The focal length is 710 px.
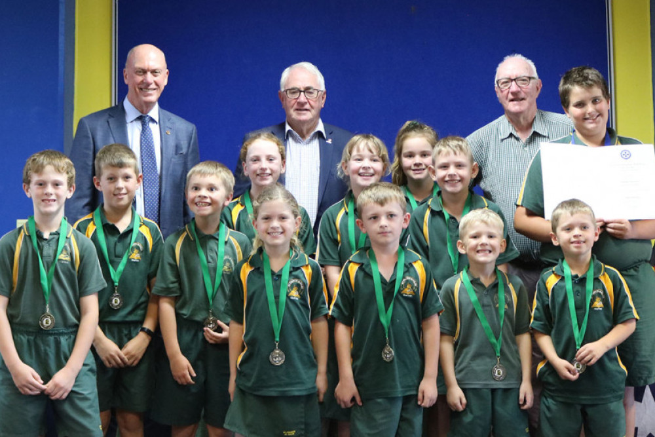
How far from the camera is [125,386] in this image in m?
3.73

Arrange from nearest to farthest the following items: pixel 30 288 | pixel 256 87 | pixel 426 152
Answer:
1. pixel 30 288
2. pixel 426 152
3. pixel 256 87

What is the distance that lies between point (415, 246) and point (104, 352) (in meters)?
1.72

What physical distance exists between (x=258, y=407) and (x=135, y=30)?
3167 millimetres

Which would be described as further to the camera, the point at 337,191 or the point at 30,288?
the point at 337,191

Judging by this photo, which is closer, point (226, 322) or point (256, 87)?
point (226, 322)

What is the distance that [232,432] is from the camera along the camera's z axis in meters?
3.86

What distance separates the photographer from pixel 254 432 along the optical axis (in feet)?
11.0

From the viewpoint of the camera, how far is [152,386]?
3.80 m

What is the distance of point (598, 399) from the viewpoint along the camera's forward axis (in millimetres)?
3432

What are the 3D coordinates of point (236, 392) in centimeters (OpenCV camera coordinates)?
(-44, 84, 343)

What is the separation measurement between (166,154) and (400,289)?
177cm

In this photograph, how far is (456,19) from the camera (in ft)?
17.7

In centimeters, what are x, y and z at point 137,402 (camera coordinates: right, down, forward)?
(-100, 97, 372)

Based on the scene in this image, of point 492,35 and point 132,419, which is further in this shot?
point 492,35

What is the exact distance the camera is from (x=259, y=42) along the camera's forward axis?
534 cm

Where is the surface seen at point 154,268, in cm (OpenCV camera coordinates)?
(-93, 27, 381)

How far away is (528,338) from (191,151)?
2.30 m

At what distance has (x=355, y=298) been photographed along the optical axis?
11.2ft

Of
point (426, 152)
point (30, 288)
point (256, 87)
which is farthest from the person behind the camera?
point (256, 87)

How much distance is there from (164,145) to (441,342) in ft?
6.73

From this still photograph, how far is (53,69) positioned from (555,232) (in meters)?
3.25

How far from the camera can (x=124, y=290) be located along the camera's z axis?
3.73m
